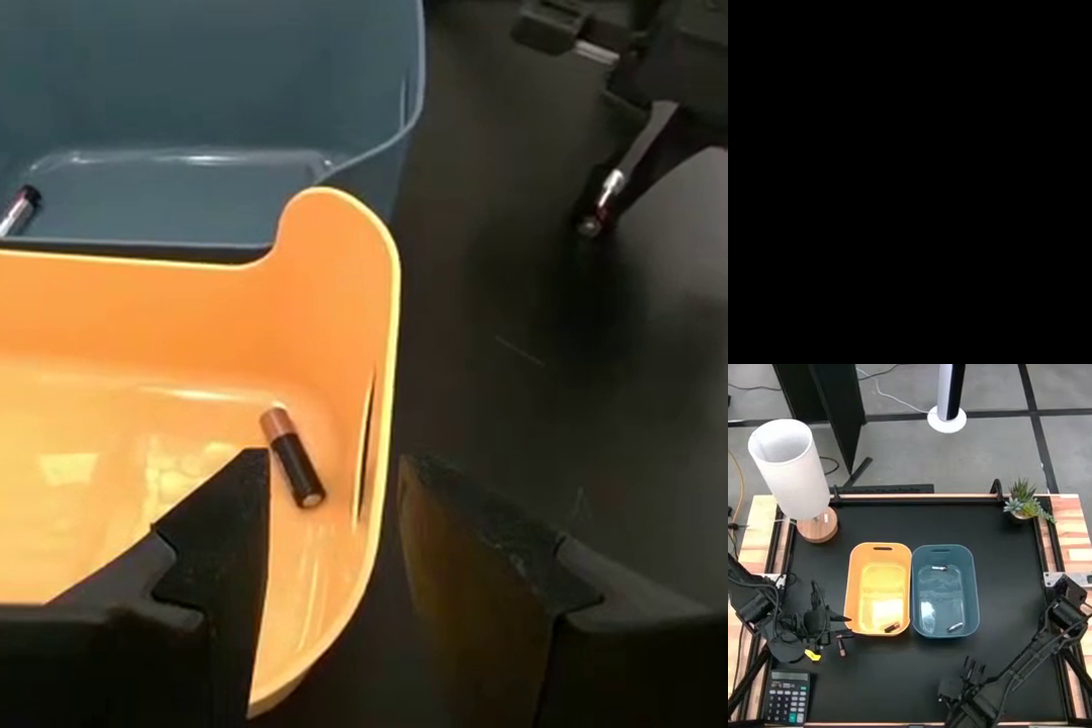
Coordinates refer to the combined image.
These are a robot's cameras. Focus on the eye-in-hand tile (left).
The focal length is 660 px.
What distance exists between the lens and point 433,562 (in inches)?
3.51

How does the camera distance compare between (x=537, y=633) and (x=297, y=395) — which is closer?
(x=537, y=633)

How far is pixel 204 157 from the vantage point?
1.605 ft

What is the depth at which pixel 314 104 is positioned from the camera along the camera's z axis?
46.6cm

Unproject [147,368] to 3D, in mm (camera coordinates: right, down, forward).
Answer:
(-112, 3, 327)

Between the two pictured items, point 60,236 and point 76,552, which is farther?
point 60,236

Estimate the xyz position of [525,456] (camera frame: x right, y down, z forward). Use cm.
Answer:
(7.7, 4.5, 33.3)

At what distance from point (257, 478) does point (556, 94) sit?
22.50 inches

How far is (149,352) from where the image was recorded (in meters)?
0.319

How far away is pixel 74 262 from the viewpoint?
0.932 feet

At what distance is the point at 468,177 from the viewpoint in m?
0.488

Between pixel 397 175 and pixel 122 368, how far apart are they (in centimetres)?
16.7

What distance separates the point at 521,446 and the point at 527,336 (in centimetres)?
7.7

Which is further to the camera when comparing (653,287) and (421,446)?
(653,287)

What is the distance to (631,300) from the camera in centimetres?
41.2

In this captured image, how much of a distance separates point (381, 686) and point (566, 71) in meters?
0.546

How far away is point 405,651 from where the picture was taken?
268mm

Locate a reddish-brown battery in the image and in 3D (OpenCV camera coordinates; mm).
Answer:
[290, 456], at (-34, 42, 295)
